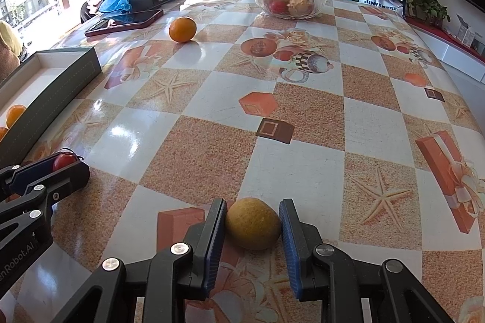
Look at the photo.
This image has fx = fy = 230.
Between the yellow-green fruit near 254,227 and the yellow round fruit near 183,28, how far is it? (in cm) Reply in plain English.
roughly 24.3 cm
For my depth test, please say which of the yellow round fruit near 183,28 and the red fruit near 63,159 is the farther object. Reply in plain English.
The yellow round fruit is farther.
How broad is the yellow-green fruit near 254,227? (in cm) Reply in plain English.
Close to 2.9 cm.
